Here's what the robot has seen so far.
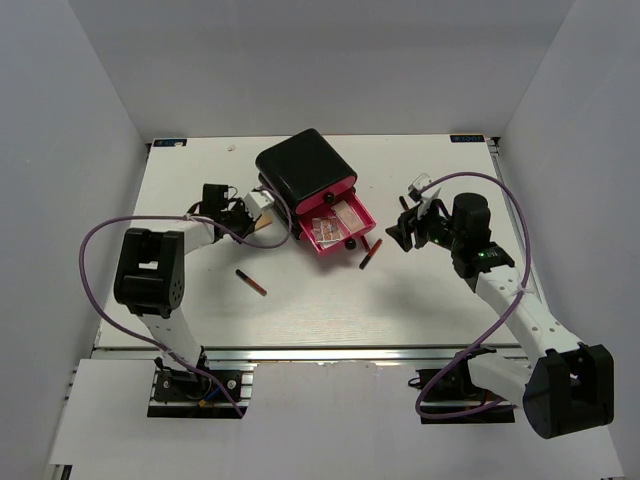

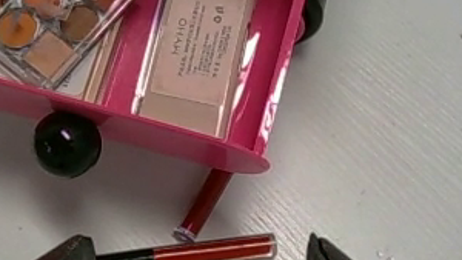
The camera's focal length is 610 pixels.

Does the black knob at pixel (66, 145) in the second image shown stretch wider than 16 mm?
Yes.
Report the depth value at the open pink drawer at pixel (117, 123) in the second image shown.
About 265 mm.
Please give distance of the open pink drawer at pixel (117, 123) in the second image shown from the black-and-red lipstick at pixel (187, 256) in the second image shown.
About 89 mm.
